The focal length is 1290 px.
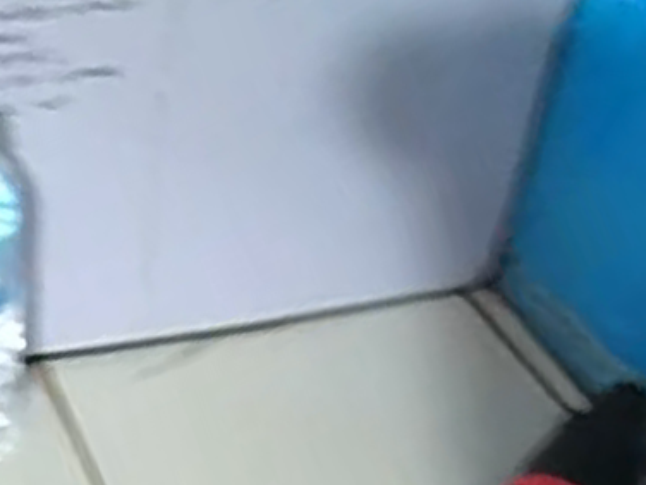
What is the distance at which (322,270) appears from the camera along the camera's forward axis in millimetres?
819

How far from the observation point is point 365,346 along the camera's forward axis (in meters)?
0.829

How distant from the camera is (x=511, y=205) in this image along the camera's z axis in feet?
2.731

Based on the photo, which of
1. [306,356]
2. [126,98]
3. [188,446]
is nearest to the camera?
[126,98]

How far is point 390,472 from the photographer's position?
2.437ft

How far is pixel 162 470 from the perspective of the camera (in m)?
0.720

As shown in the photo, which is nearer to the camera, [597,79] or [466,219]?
[597,79]

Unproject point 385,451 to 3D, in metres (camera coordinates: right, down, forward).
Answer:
(0.036, 0.120, 0.756)

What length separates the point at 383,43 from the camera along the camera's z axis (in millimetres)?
723

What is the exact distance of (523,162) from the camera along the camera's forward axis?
0.816 metres

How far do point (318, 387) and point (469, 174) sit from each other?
16.2 cm

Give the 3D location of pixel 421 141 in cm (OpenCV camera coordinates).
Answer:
(5.9, -6.0, 78.5)

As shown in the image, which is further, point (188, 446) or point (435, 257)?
point (435, 257)

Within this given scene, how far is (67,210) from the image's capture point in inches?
27.21

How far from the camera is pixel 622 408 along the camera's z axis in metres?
0.779

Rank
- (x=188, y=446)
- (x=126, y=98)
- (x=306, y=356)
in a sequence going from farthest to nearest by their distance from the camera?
1. (x=306, y=356)
2. (x=188, y=446)
3. (x=126, y=98)

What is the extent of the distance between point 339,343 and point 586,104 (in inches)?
8.36

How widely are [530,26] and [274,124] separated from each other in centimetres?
16.2

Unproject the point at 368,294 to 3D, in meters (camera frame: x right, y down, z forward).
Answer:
(0.029, 0.034, 0.844)

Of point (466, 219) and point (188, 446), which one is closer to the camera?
point (188, 446)

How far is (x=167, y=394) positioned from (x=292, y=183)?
0.146 metres

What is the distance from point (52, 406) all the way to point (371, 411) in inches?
7.47

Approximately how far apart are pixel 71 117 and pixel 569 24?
0.295 metres
